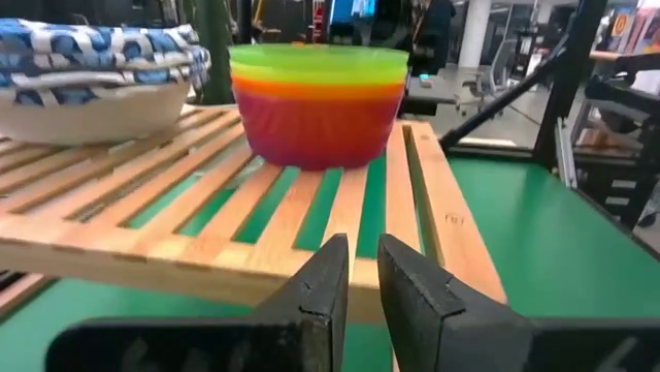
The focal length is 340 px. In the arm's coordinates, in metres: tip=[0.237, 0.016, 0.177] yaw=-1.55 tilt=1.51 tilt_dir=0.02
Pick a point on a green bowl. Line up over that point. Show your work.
Green bowl: pixel (317, 63)
Spot straight below the gripper: (358, 303)
Offset right in the image ≈ -0.022 m
Offset up in the image ≈ 0.102 m
Image right, in the arm's axes = (cos(yaw), sin(yaw)) = (cos(-1.55), sin(-1.55)) = (0.021, -1.000)
Image up, in the arm's axes = (-sin(yaw), cos(yaw)) = (1.000, 0.021)
Move = offset right × image right + offset up × image up = -0.022 × (0.021, -1.000) + 0.102 × (1.000, 0.021) = (0.102, 0.024) m
New position = tip + move = (0.237, 0.016) + (0.102, 0.024) = (0.339, 0.040) m
Length of the move = √(0.102² + 0.024²) = 0.105 m
Already lined up (within 0.02 m)? 0.105 ≥ 0.02, so no
